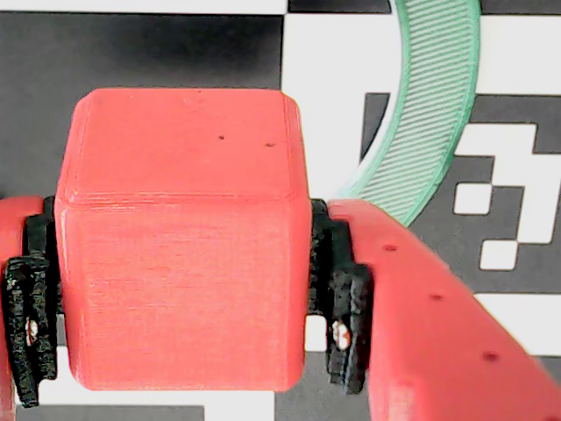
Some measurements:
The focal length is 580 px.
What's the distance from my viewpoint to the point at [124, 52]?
About 7.0 centimetres.
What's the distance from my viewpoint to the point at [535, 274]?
About 8.4 centimetres.
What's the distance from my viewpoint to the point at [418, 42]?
About 7.0 centimetres.
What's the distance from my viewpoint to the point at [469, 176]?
About 7.8 centimetres.
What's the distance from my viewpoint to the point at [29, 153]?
About 7.6 centimetres.
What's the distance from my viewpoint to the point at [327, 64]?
About 7.2 centimetres.
